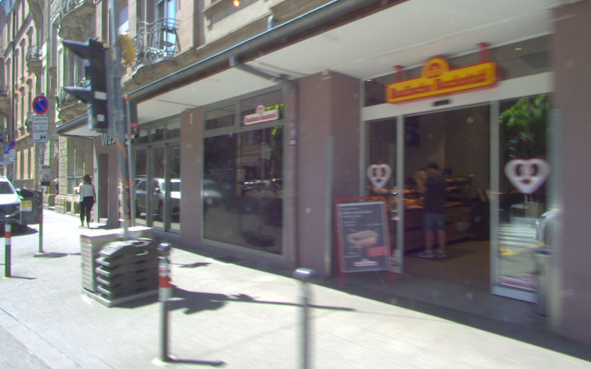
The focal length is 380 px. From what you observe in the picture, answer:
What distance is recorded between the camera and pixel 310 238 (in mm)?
5808

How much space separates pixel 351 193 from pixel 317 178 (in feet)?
2.58

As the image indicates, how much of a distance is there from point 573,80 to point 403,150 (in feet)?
29.9

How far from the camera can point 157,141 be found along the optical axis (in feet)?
34.2

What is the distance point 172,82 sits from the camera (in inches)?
269

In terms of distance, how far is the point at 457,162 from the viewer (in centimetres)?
873

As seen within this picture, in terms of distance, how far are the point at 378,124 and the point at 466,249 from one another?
10.1 feet

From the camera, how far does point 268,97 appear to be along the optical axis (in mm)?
7435

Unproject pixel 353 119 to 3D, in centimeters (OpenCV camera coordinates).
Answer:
(94, -100, 609)

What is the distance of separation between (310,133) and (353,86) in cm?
118

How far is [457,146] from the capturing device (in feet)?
28.6

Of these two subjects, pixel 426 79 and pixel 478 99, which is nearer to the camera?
pixel 478 99

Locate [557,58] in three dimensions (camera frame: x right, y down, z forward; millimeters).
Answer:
(2384, -1105, 3281)

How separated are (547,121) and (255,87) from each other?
4.65m

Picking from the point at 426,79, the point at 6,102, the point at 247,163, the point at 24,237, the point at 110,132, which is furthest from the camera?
the point at 6,102

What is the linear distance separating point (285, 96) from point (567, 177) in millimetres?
4162

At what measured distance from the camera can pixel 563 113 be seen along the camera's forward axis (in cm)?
323

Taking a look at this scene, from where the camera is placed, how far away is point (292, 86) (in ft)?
20.2

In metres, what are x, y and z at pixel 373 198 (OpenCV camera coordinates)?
(1.40, 0.24, 6.68)

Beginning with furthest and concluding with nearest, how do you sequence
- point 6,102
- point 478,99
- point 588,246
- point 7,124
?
point 7,124
point 6,102
point 478,99
point 588,246

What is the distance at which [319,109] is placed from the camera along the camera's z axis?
18.9 ft

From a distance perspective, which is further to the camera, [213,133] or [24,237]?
[24,237]

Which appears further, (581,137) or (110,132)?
(110,132)
